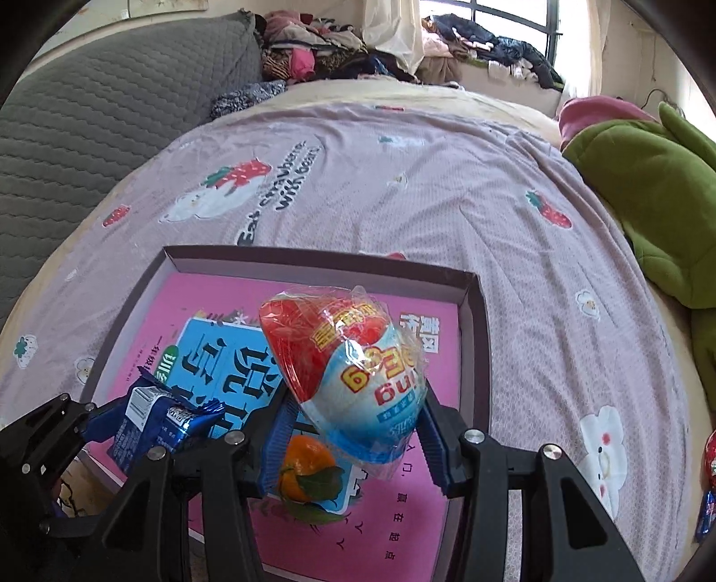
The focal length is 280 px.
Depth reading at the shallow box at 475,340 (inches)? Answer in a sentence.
Its depth is about 6.9 inches.
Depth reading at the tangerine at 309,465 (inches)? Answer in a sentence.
Its depth is about 4.8 inches.
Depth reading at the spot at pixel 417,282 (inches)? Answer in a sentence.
Its depth is about 8.1 inches.
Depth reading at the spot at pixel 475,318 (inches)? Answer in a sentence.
Its depth is about 7.1 inches.
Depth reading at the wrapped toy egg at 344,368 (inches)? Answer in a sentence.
Its depth is about 3.3 inches.
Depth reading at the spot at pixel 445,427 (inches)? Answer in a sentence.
Its depth is about 3.2 inches.
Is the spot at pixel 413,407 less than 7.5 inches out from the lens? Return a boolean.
true
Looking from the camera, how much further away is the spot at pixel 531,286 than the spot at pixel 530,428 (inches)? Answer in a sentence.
It's 2.6 inches farther away.
